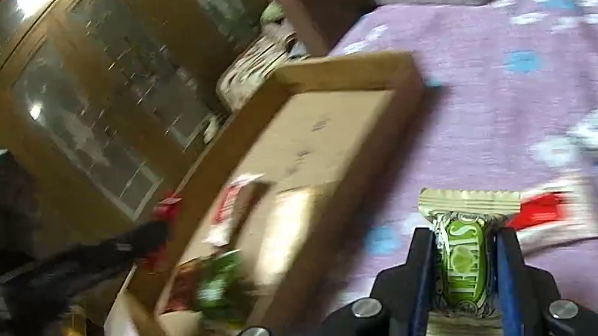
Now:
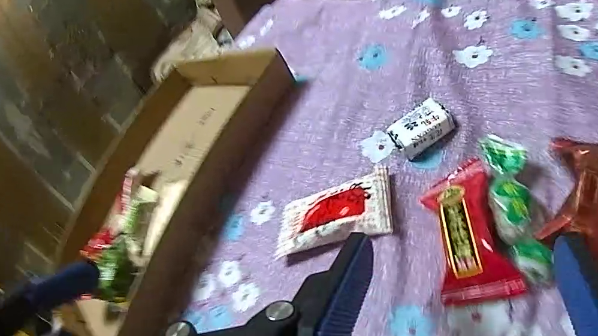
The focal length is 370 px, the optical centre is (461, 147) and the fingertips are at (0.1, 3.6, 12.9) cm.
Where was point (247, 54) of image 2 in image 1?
[375, 57]
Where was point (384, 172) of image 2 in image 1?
[581, 175]
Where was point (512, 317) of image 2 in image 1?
out of view
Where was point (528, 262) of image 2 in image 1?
out of view
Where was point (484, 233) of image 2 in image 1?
out of view
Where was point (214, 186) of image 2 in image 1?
[354, 196]
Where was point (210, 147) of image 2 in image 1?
[356, 151]
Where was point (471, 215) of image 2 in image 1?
out of view
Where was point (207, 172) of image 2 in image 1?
[351, 179]
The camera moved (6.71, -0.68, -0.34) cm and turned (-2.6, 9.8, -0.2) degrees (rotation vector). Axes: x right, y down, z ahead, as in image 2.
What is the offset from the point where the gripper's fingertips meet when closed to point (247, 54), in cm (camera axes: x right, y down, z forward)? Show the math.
In image 1: (375, 57)
Lens distortion: too large to triangulate
Depth ≈ 27.9 cm
Right of the camera ≈ -18.9 cm
Down from the camera ≈ -8.2 cm
From the fingertips = (right, down, depth) − fingertips = (-18.9, -8.2, 27.9) − (0.1, 3.6, 12.9) = (-19.0, -11.8, 15.0) cm
Between the fingers? no
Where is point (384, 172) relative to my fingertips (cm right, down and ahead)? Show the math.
In image 1: (581, 175)
Lens distortion: small
Without the rotation = (581, 175) rotated by (2.6, -9.8, 0.2) degrees = (514, 158)
Parallax in x = 514 − 384 = 130 px
Pixels from centre = 514 − 461 = 53 px
Depth = (focal length × move right − pixels from centre × move ahead) / parallax = (370 × 6.71 − 53 × (-0.34)) / 130 = (2482.7 − (-18.02)) / 130 = 2500.72 / 130 = 19.2 cm
Right of the camera = (x − centre x) × depth / focal length = (384 − 461) × 19.2 / 370 = -4.0 cm
Down from the camera = (y − centre y) × depth / focal length = (172 − 147) × 19.2 / 370 = 1.3 cm
From the fingertips = (right, down, depth) − fingertips = (-4.0, 1.3, 19.2) − (0.1, 3.6, 12.9) = (-4.1, -2.3, 6.3) cm
Between the fingers? no
